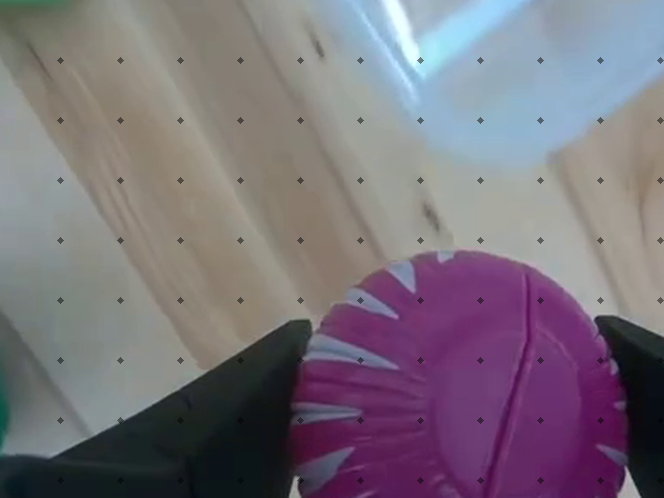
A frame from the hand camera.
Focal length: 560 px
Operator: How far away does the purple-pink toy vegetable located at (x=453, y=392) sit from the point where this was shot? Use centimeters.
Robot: Estimated at 7.6 centimetres.
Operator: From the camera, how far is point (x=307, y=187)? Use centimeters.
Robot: 20.5 centimetres, roughly.
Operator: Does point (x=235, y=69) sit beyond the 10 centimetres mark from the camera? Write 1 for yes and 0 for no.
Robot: 1
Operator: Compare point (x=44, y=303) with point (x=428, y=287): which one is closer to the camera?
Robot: Point (x=428, y=287) is nearer.
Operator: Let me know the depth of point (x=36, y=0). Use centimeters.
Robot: It's about 17.9 centimetres away.
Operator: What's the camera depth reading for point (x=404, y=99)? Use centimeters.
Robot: It's roughly 20.4 centimetres from the lens.
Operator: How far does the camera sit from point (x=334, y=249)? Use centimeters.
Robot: Estimated at 20.9 centimetres.
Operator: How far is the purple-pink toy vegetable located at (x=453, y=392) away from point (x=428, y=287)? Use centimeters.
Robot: 1.6 centimetres or so.
